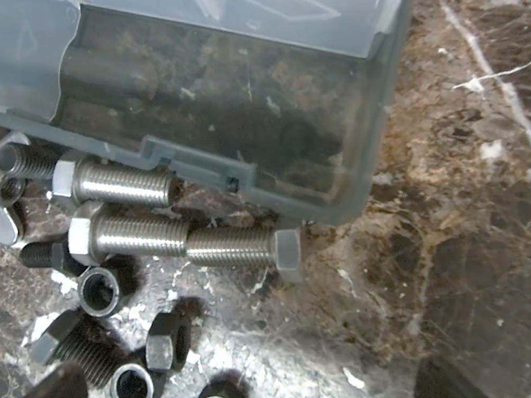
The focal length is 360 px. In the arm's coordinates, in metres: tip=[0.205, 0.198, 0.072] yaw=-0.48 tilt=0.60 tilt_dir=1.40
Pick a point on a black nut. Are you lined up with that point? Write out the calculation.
Black nut: pixel (166, 349)
Spot straight below the gripper: (280, 313)
Gap right in the picture ≈ -0.043 m
Gap up in the picture ≈ -0.009 m
Picture right, in the arm's axes = (cos(yaw), sin(yaw)) = (cos(-0.48), sin(-0.48)) = (0.887, -0.462)
Picture up, in the arm's axes = (-sin(yaw), cos(yaw)) = (0.462, 0.887)
Move = gap right × picture right + gap up × picture up = -0.043 × (0.887, -0.462) + (-0.009) × (0.462, 0.887) = (-0.042, 0.012) m
Target = tip + move = (0.205, 0.198) + (-0.042, 0.012) = (0.163, 0.210) m
Length of the move = √((-0.042)² + 0.012²) = 0.044 m
Lined up (within 0.02 m)? 0.044 ≥ 0.02, so no
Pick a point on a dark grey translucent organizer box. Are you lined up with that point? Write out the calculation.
Dark grey translucent organizer box: pixel (152, 11)
Spot straight below the gripper: (280, 313)
Gap right in the picture ≈ -0.056 m
Gap up in the picture ≈ 0.130 m
Picture right, in the arm's axes = (cos(yaw), sin(yaw)) = (cos(-0.48), sin(-0.48)) = (0.887, -0.462)
Picture up, in the arm's axes = (-sin(yaw), cos(yaw)) = (0.462, 0.887)
Move = gap right × picture right + gap up × picture up = -0.056 × (0.887, -0.462) + 0.130 × (0.462, 0.887) = (0.010, 0.141) m
Target = tip + move = (0.205, 0.198) + (0.010, 0.141) = (0.215, 0.339) m
Length of the move = √(0.010² + 0.141²) = 0.141 m
Lined up (within 0.02 m)? 0.141 ≥ 0.02, so no
